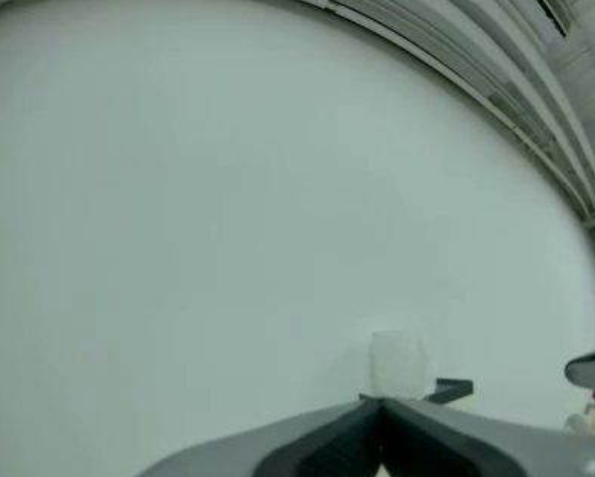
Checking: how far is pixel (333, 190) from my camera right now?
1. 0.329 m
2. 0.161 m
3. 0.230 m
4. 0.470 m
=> 4. 0.470 m
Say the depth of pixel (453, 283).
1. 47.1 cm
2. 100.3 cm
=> 1. 47.1 cm
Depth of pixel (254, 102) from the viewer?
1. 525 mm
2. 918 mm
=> 1. 525 mm
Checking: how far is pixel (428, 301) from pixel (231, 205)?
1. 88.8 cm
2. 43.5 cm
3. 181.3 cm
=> 2. 43.5 cm
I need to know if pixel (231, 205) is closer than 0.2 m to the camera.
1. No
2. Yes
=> 1. No
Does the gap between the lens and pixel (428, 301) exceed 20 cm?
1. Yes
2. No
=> 1. Yes
